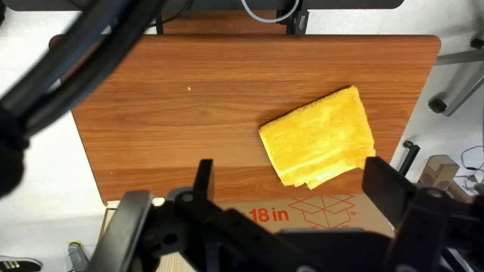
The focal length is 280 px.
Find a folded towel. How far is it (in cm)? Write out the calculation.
Location: (321, 138)
Edge pixels: (271, 163), (368, 122)
Apparent span = sqrt((368 - 271)^2 + (163 - 122)^2) = 105 px
True span ≈ 18.6 cm
Distance from the camera = focal length * true span / apparent span = 280 * 18.6 / 105 = 49.6 cm
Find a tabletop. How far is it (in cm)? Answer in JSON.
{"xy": [159, 128], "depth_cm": 48.7}
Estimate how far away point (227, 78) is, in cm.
44.4
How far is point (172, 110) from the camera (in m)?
0.469
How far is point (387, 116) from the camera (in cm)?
51.0
